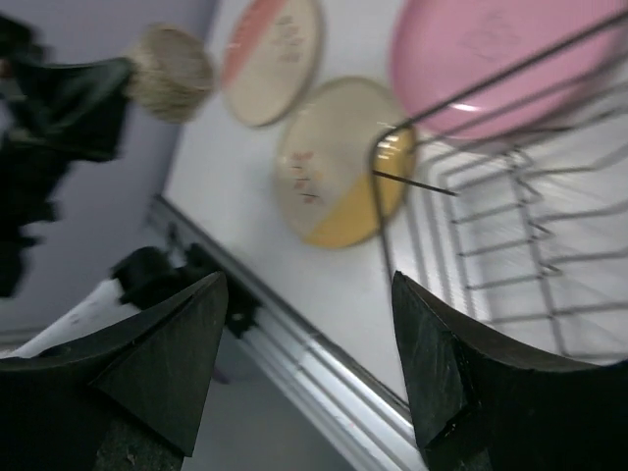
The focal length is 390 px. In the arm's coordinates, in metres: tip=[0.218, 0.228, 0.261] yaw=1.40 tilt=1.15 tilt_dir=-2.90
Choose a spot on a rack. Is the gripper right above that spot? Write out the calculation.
Rack: pixel (515, 215)
Going straight down, the gripper lands at: (508, 279)
Gap right in the image ≈ 0.009 m
Gap up in the image ≈ 0.054 m
Image right, in the arm's axes = (cos(yaw), sin(yaw)) = (cos(1.40), sin(1.40)) = (0.170, 0.985)
Image up, in the arm's axes = (-sin(yaw), cos(yaw)) = (-0.985, 0.170)
Move = gap right × image right + gap up × image up = 0.009 × (0.170, 0.985) + 0.054 × (-0.985, 0.170) = (-0.052, 0.018) m
Goal = tip + move = (0.218, 0.228) + (-0.052, 0.018) = (0.166, 0.246) m
Distance to move = √((-0.052)² + 0.018²) = 0.055 m
Lined up (within 0.02 m)? 0.055 ≥ 0.02, so no
